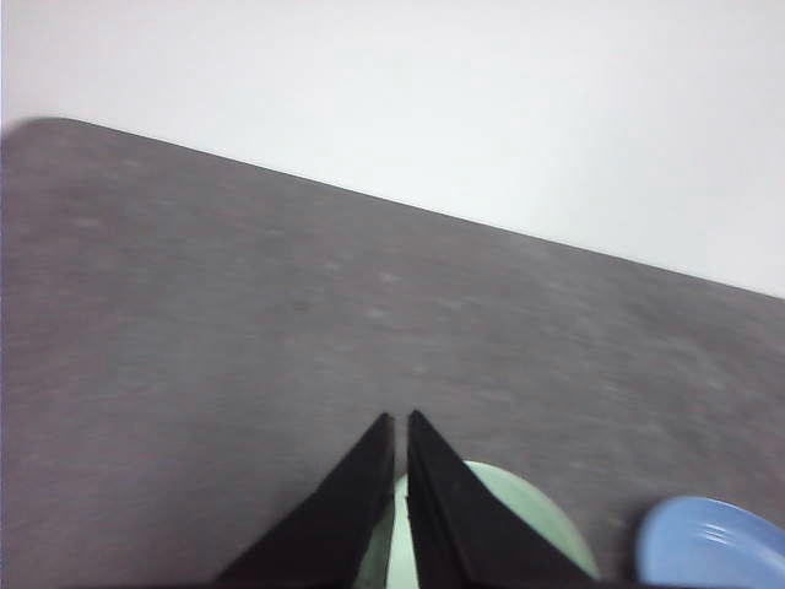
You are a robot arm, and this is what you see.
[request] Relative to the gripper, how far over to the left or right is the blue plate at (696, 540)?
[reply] Measured left/right from the fingertips, the blue plate sits 23.9 centimetres right.
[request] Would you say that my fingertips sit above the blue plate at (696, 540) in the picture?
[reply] Yes.
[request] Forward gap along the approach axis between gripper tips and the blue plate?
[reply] The gripper's remaining advance to be level with the blue plate is 25.2 centimetres.
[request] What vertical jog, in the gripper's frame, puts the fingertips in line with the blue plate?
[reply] Aligning the fingers with the blue plate, as seen in the wrist camera, takes a vertical move of 27.6 centimetres down.
